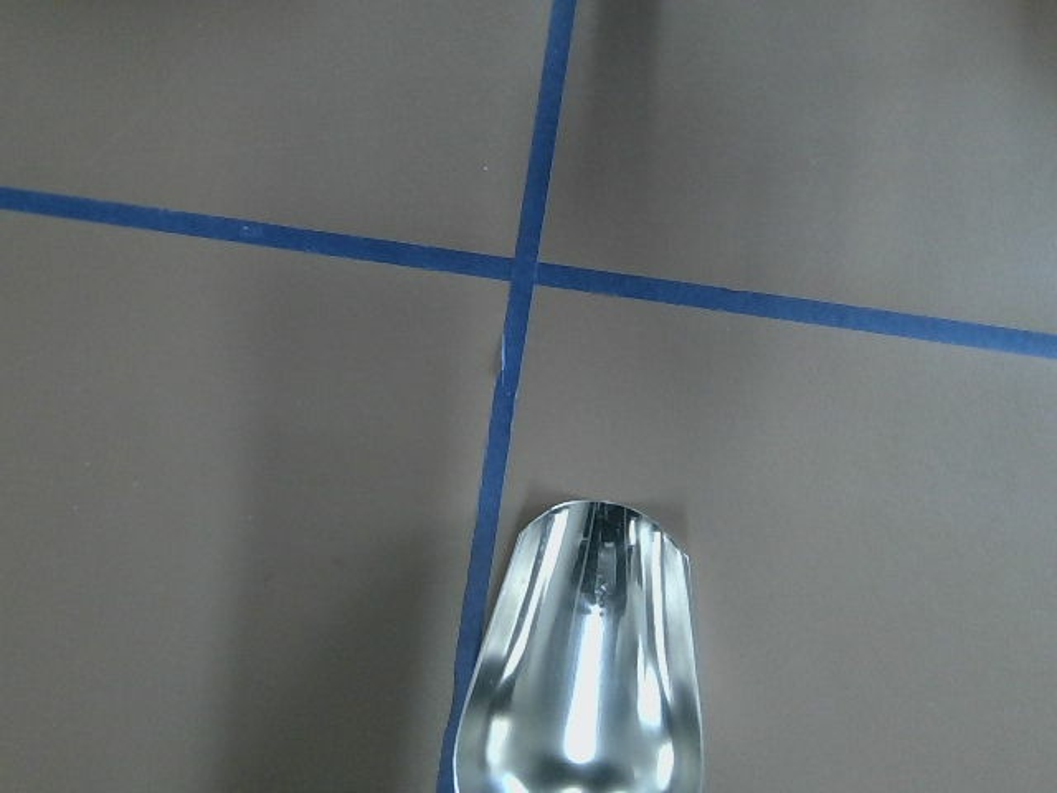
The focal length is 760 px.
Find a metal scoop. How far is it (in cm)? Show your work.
Pixel: (582, 702)
Edge pixels: (483, 646), (692, 646)
Size in the image = 692 - 483 = 209 px
Actual size ≈ 8.7 cm
Depth = focal length * actual size / size in the image = 760 * 8.7 / 209 = 31.6 cm
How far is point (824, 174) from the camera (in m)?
0.326
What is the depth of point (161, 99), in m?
0.335
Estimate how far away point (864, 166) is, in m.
0.325
